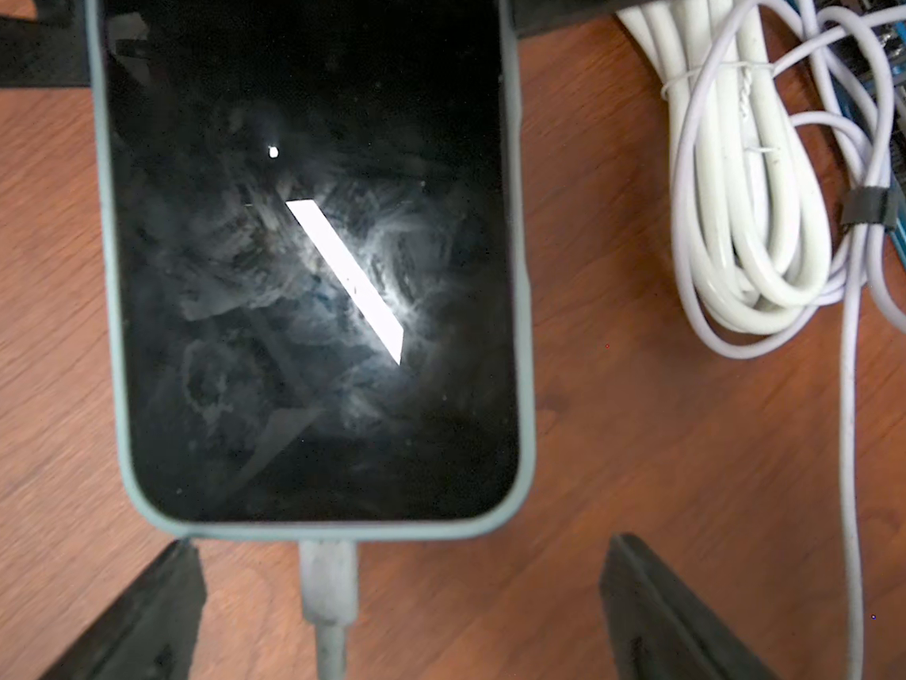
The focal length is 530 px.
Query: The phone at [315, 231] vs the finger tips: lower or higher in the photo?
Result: In the photo, the phone at [315, 231] appears higher than the finger tips.
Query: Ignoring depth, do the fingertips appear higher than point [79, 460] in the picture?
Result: No.
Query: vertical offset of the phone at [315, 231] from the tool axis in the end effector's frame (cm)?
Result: Move the gripper 5.2 cm up.
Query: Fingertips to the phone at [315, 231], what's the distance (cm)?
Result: 6.0 cm, roughly.
